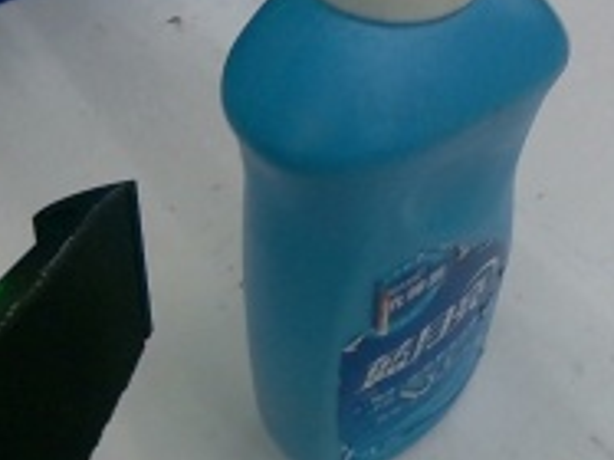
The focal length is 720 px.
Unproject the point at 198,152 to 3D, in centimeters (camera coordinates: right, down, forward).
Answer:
(-5.2, -3.8, 34.8)

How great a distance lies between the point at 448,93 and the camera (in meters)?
0.122

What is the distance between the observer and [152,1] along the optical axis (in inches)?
16.74

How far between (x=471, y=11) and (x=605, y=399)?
19.4cm

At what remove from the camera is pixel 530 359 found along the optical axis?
0.276 m

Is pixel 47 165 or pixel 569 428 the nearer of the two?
pixel 569 428

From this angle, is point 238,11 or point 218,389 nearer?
point 218,389

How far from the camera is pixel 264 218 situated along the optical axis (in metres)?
0.152

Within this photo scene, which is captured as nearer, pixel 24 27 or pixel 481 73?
pixel 481 73

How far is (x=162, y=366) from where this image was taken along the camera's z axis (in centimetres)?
28.0

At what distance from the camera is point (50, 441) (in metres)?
0.078

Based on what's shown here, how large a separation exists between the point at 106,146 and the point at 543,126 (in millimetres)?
217

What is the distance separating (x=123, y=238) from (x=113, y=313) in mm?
10

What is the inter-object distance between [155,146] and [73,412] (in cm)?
27.9

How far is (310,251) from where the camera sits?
15.0 cm

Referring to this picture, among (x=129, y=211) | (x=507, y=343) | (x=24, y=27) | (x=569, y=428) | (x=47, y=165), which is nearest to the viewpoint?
(x=129, y=211)

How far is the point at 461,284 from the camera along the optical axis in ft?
0.613

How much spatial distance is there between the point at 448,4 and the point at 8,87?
32.1 cm

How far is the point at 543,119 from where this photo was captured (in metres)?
0.356

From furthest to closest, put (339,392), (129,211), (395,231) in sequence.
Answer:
(339,392) → (395,231) → (129,211)

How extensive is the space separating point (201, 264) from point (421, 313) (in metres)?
0.145

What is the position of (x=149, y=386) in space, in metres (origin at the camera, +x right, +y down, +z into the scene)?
(-0.058, 0.058, 0.275)

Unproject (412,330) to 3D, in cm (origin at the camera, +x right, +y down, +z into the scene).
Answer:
(2.7, 2.6, 18.6)
